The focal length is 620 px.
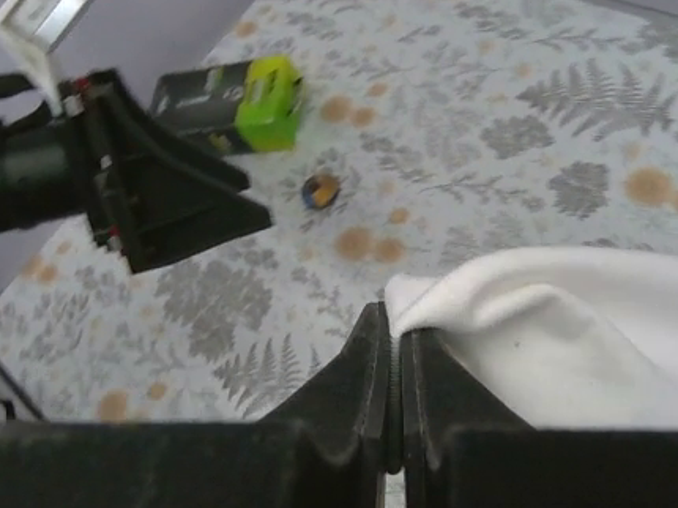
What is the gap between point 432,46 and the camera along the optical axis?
2.320 ft

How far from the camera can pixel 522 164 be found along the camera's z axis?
0.595 meters

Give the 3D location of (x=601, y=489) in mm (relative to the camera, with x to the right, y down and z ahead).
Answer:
(14, 12, 31)

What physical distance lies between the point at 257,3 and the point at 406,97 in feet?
1.016

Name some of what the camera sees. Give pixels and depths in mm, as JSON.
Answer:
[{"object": "brooch", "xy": [320, 190], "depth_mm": 674}]

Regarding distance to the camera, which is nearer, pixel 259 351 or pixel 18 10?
pixel 18 10

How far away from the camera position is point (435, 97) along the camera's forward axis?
0.673 m

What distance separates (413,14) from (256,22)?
0.232 meters

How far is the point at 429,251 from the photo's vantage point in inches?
23.52

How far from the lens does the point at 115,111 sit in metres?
0.323

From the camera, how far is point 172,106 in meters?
0.757

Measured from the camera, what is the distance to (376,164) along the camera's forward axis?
2.187ft

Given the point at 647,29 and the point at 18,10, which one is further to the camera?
the point at 647,29

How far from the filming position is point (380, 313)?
134mm

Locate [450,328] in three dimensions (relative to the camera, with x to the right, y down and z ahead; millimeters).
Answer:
(25, 17, 137)

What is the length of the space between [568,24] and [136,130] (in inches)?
20.00

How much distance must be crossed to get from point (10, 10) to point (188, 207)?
0.422ft

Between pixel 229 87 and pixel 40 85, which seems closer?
pixel 40 85
